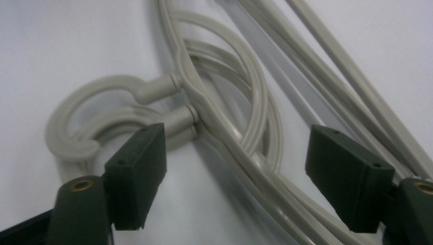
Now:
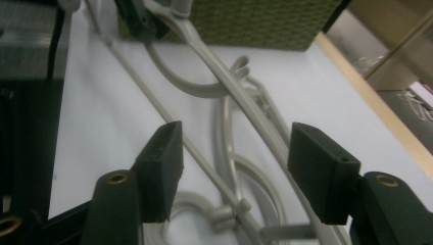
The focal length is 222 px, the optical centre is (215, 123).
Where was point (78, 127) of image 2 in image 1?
out of view
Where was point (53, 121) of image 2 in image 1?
out of view
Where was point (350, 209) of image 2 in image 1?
on the gripper
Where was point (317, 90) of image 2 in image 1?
out of view
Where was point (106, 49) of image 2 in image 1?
out of view
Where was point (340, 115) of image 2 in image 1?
out of view
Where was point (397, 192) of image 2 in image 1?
on the gripper
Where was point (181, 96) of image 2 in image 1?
out of view
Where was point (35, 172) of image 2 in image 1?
out of view
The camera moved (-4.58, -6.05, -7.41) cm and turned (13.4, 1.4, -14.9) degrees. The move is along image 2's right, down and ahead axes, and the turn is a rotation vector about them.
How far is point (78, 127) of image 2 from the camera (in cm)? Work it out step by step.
In image 1: out of view, so can't triangulate
Depth by eye ≈ 24.5 cm
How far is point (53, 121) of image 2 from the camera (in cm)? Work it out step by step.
In image 1: out of view, so can't triangulate
Depth by eye ≈ 31.5 cm
